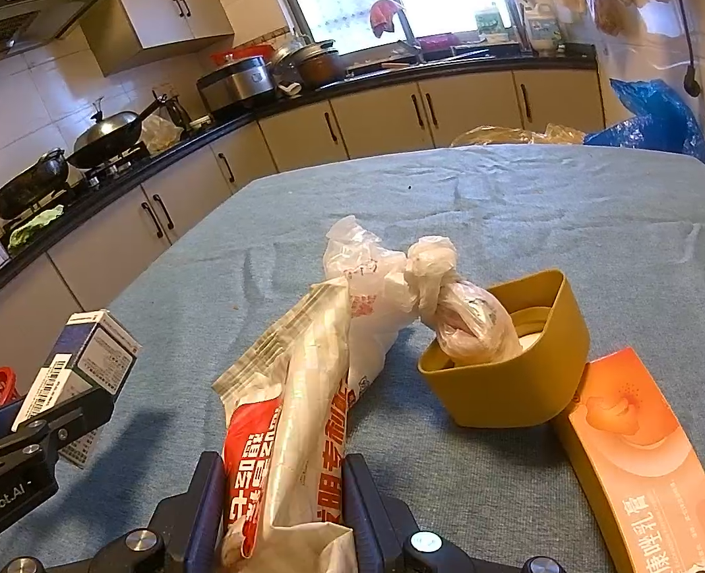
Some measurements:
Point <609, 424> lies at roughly 121 millimetres from the camera.
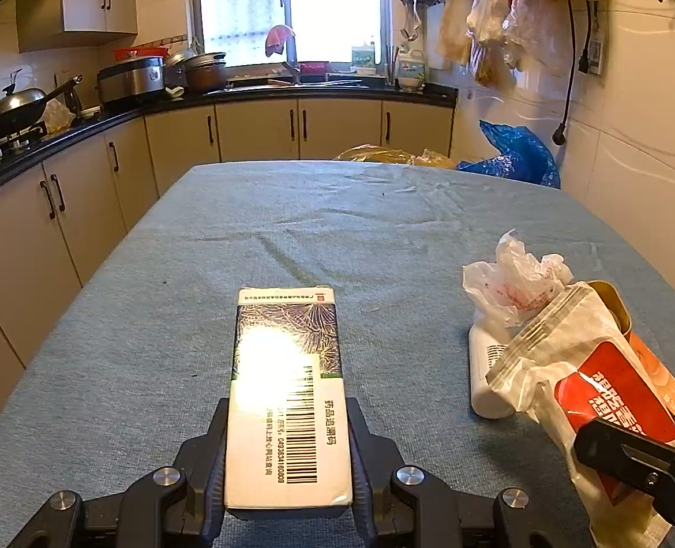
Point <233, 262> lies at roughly 287 millimetres from the camera.
